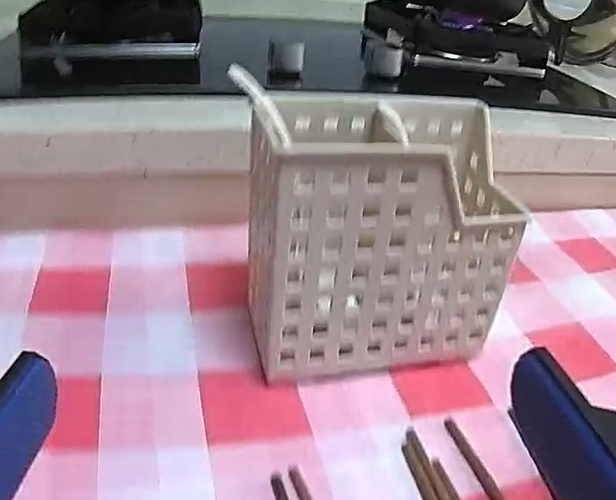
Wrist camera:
Work out how far pixel (72, 178) is from the camera's viewpoint. Report lengths in centimetres. Tell me briefly.
Pixel (72, 178) lies at roughly 40.6 centimeters from the camera.
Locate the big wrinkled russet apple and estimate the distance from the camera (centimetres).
I can't see the big wrinkled russet apple here.
